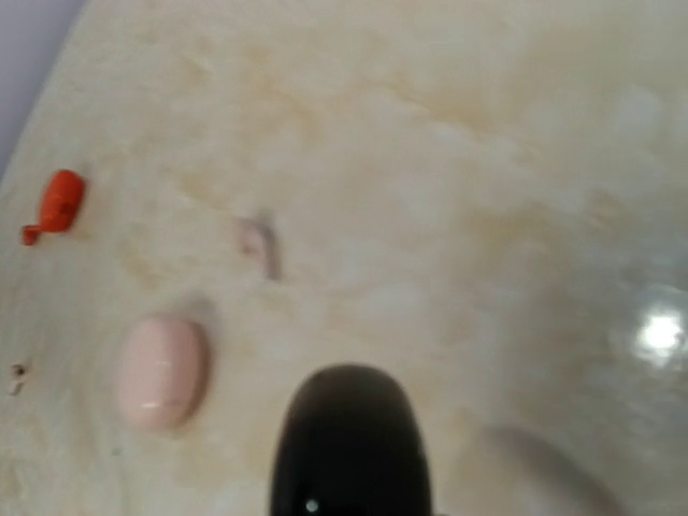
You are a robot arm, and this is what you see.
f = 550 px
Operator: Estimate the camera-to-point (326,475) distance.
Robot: 7.5 centimeters
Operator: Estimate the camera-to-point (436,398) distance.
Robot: 13.9 centimeters
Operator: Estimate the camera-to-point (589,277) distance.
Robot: 12.1 centimeters
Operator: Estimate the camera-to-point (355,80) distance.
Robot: 20.1 centimeters
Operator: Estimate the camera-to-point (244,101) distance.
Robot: 25.3 centimeters
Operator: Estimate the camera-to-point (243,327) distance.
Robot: 20.2 centimeters
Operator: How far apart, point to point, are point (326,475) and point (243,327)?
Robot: 13.2 centimeters
